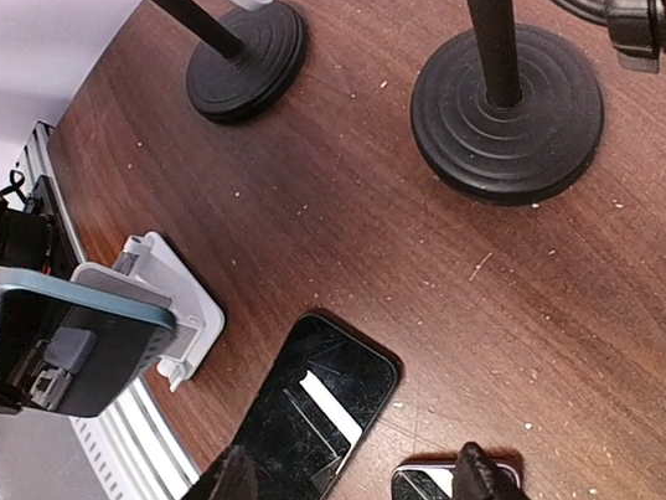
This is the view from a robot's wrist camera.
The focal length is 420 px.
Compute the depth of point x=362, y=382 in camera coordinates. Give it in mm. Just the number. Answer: 226
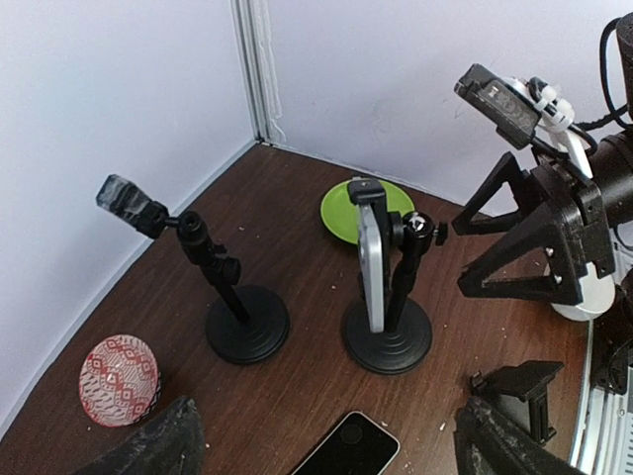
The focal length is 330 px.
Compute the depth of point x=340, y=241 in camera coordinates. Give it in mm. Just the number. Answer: 509
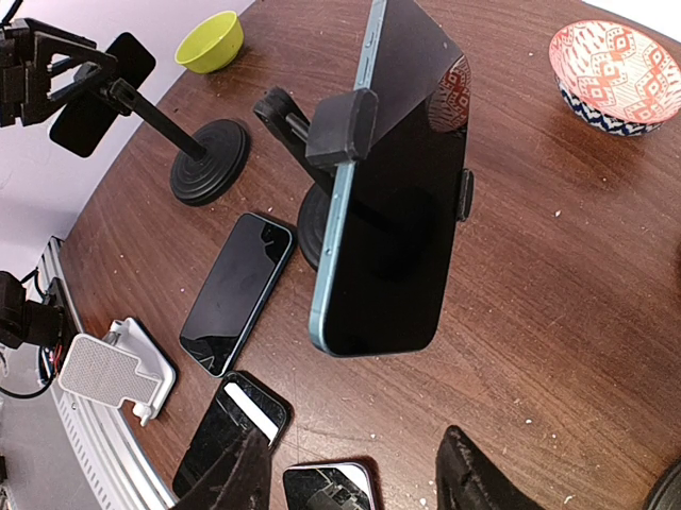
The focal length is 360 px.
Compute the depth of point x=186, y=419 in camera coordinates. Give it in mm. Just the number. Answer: 295
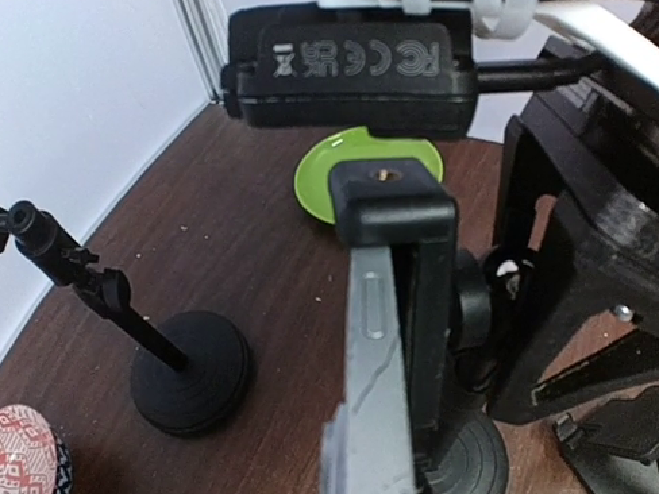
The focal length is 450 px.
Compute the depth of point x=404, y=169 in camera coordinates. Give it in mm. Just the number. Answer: 103
